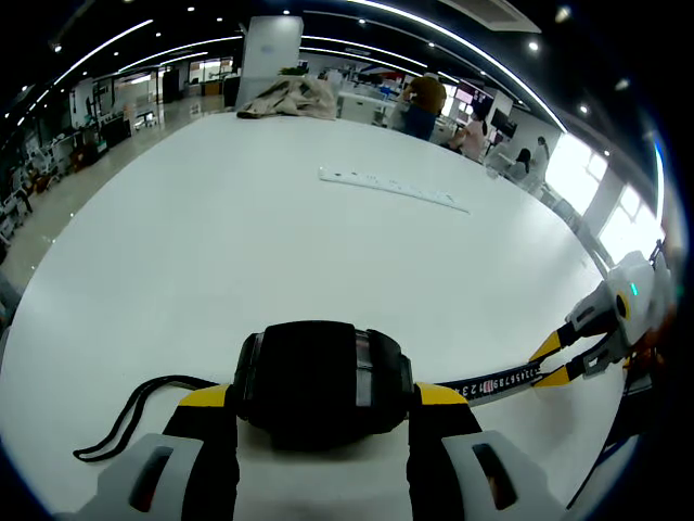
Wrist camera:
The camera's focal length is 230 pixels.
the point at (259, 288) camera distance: 19.0 centimeters
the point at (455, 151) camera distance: 245.9 centimeters
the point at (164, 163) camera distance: 32.5 centimeters
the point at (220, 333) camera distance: 15.6 centimeters
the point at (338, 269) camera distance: 22.1 centimeters
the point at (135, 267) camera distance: 17.2 centimeters
